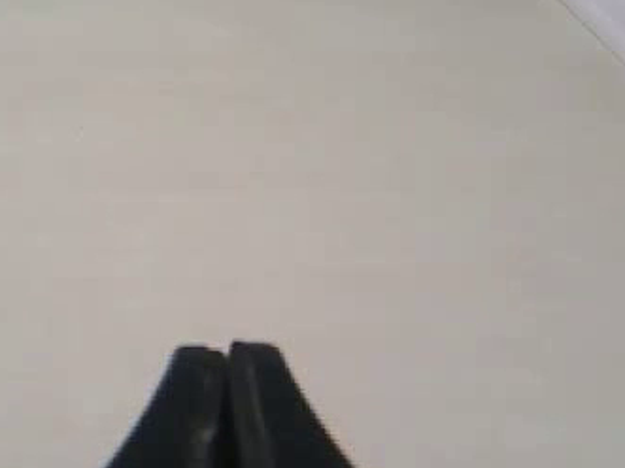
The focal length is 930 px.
closest to lens, point (405,293) or point (6,74) ... Point (405,293).
d(point (410,229), point (374,272)) ... 3.7 centimetres.
point (374,272) depth from viewpoint ... 40.7 centimetres.
